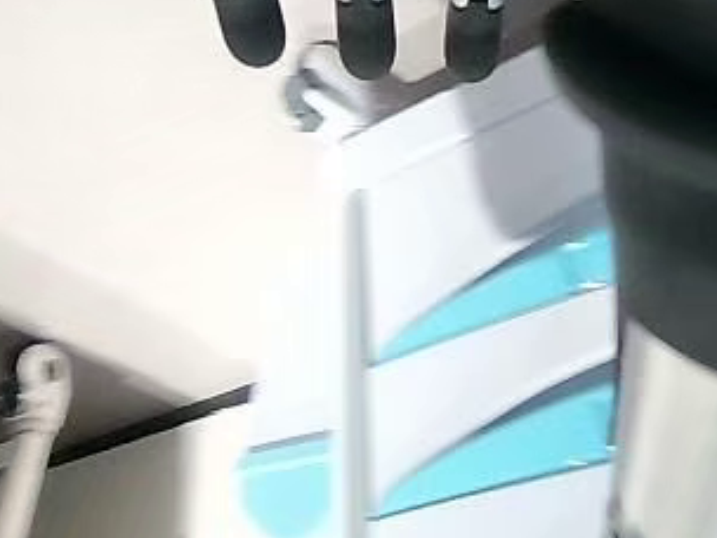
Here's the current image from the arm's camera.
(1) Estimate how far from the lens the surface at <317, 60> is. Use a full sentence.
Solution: The camera's distance to the surface at <317, 60> comes out to 80.6cm.
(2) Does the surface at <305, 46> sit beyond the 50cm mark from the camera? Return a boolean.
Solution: true
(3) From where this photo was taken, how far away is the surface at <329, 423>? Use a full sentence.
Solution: Relative to the camera, the surface at <329, 423> sits at a depth of 63.9cm.
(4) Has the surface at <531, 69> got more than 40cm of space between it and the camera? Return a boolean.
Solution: true
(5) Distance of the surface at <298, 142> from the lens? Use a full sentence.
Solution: Relative to the camera, the surface at <298, 142> sits at a depth of 97.0cm.
